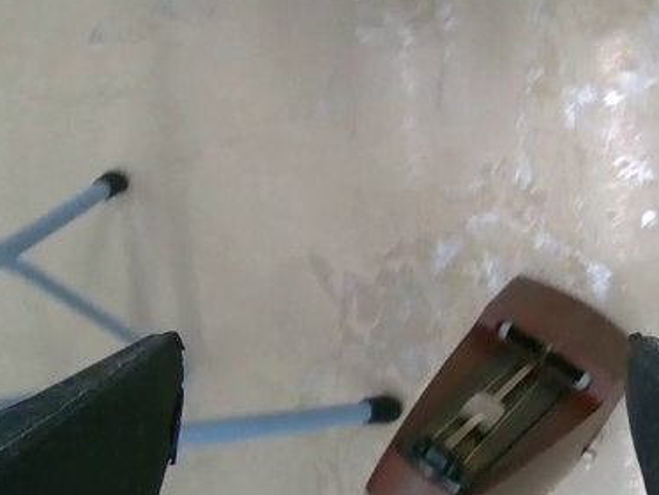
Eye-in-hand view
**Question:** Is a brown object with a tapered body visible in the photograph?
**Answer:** Yes, a brown object with a tapered body is visible.

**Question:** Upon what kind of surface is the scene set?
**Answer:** The scene is set on a pale beige surface with worn, shiny patches.

**Question:** From where the camera sits, does the surface at [29, 34] lie nearer than the metronome seen at [502, 411]? (yes/no)
**Answer:** No

**Question:** Guess how far the surface at [456, 165] is from the lens.
**Answer:** 49.1 cm

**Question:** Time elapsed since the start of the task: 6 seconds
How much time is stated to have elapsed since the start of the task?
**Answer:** The stated elapsed time is 6 seconds.

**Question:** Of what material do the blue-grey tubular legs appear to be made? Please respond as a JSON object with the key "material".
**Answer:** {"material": "metal"}

**Question:** i need the depth for the surface at [458, 105]
**Answer:** 49.0 cm

